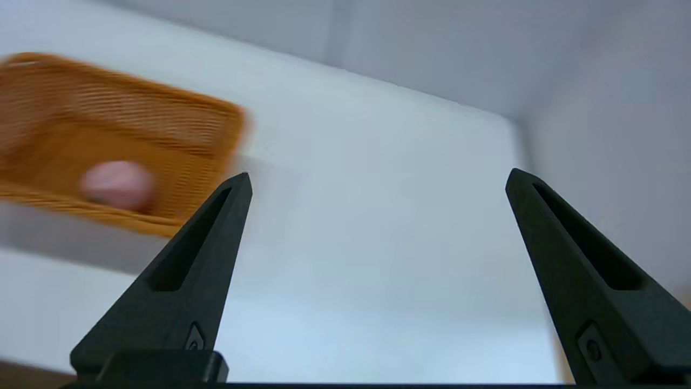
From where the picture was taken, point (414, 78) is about 65.6 centimeters away.
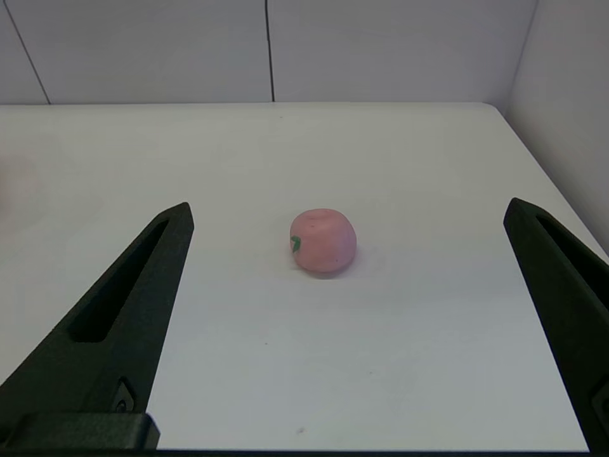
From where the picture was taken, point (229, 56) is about 66.3 centimeters away.
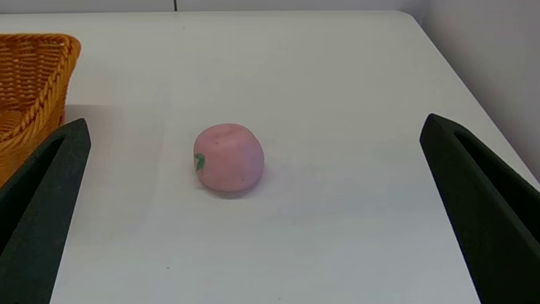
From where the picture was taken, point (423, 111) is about 52.3 centimeters away.
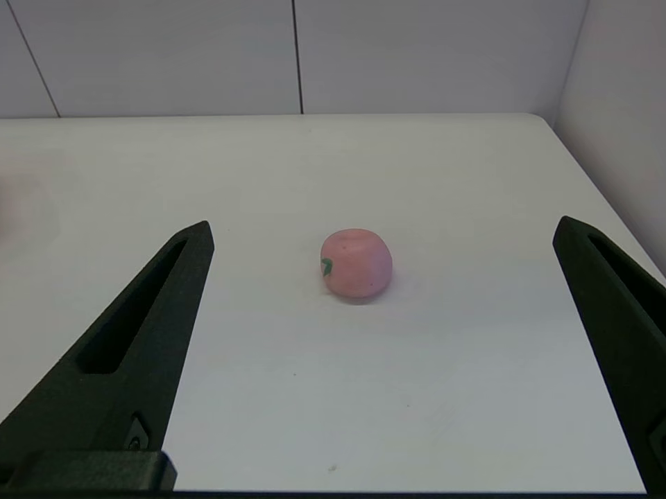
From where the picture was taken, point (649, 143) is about 47.0 centimeters away.
